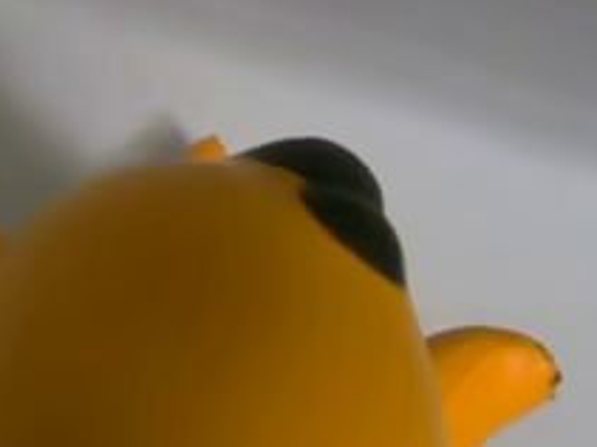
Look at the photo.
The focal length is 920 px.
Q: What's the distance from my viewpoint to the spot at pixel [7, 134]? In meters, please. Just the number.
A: 0.185
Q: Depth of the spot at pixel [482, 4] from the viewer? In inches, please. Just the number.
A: 9.1
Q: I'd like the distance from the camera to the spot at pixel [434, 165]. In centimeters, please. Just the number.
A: 20.9
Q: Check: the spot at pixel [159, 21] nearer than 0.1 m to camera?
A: No
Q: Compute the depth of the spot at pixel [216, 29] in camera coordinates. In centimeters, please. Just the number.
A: 20.8
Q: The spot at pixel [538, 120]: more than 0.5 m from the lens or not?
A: No
